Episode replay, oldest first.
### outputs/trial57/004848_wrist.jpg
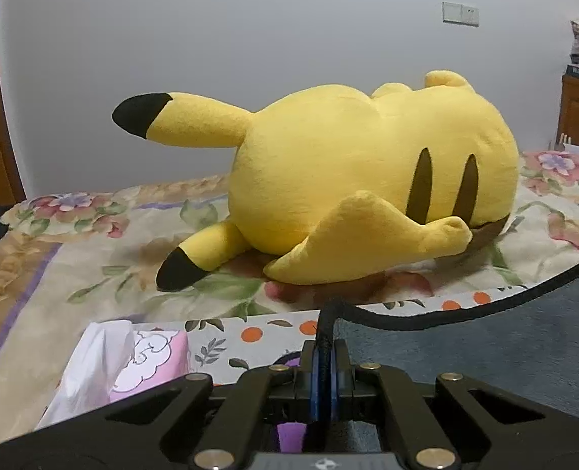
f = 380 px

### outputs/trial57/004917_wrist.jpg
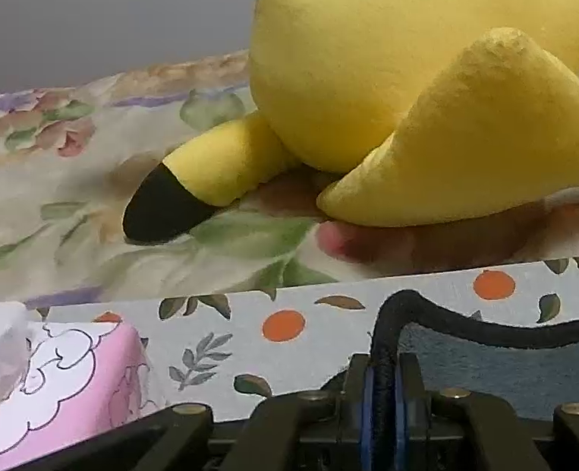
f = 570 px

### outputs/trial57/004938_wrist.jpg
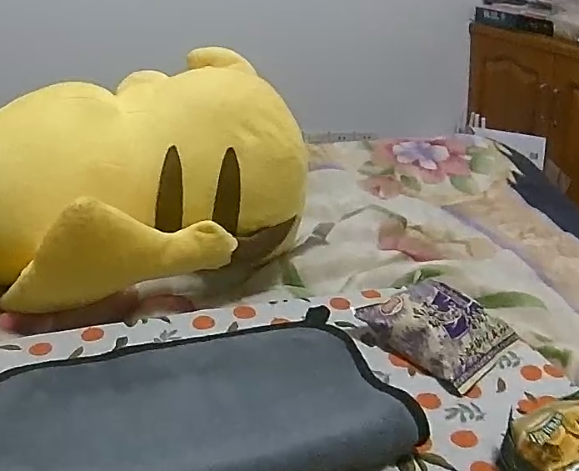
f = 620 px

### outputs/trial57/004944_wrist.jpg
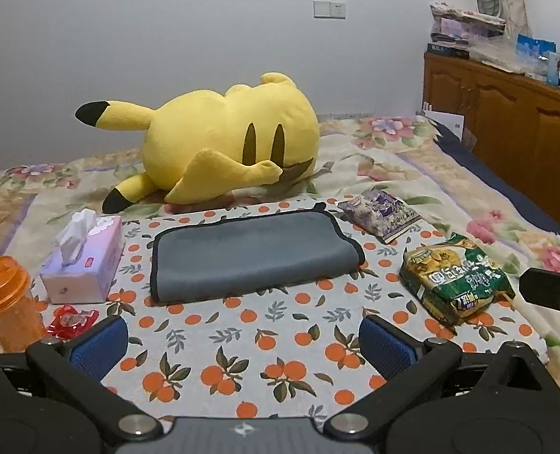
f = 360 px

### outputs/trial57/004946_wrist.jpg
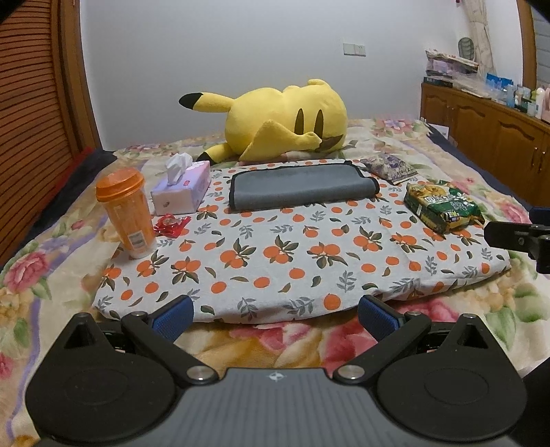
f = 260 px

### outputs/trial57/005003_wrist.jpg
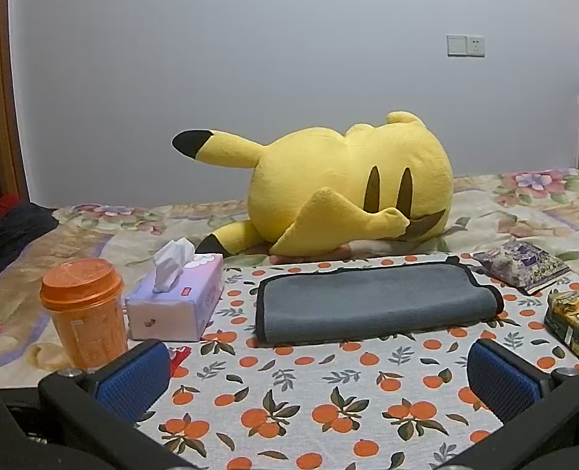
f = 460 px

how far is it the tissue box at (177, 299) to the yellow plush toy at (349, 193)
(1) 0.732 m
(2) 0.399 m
2

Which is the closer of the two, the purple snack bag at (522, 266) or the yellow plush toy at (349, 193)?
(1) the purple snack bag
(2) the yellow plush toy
1

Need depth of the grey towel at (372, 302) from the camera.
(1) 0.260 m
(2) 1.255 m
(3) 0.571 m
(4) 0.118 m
3

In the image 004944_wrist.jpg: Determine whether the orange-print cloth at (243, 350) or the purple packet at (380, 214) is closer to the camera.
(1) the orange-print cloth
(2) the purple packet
1

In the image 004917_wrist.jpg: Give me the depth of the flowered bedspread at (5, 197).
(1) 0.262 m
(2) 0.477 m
2

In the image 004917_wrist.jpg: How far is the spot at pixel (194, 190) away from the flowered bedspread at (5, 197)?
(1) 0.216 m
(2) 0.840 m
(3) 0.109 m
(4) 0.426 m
1

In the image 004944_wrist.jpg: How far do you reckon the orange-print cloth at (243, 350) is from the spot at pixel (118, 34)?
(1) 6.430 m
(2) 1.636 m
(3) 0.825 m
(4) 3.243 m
2

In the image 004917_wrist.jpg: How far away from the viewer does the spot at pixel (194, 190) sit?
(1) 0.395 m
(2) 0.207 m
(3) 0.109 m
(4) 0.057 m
1

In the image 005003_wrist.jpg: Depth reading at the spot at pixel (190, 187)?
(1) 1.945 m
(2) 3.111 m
1

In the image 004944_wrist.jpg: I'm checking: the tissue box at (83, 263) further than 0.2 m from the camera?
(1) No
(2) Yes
2

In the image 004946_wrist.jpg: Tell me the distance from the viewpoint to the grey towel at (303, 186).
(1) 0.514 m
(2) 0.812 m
1

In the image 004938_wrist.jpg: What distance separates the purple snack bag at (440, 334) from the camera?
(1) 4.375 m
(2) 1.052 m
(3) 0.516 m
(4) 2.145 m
3

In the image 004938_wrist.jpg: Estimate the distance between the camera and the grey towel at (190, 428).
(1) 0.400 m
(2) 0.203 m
1

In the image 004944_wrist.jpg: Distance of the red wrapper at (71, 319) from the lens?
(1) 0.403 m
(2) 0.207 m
1

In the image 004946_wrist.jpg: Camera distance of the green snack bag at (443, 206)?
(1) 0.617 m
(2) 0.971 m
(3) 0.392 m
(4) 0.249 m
3

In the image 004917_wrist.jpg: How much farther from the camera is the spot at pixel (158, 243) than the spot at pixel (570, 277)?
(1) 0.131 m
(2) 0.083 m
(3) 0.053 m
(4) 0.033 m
1

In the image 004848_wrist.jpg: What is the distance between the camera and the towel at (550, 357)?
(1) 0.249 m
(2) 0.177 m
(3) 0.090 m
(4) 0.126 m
2

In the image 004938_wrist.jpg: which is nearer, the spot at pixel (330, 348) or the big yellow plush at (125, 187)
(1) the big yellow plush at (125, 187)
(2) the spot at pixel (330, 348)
2

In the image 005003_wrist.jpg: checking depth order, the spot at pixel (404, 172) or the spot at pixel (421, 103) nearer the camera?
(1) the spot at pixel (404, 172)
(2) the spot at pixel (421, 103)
1

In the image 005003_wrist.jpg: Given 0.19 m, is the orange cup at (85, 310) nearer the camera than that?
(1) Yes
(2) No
2

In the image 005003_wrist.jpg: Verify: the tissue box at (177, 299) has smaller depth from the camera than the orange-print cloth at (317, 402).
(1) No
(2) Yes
1

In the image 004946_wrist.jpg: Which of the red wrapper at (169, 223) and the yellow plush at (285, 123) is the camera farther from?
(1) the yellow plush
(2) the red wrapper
1

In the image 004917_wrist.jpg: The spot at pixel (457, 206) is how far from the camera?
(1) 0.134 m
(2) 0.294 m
2

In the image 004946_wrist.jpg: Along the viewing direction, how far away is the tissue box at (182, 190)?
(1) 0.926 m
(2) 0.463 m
2

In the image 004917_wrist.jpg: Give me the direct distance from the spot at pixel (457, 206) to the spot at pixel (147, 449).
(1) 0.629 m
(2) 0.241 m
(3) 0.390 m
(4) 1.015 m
2

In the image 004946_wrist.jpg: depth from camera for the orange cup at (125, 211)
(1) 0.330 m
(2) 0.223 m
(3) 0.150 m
1

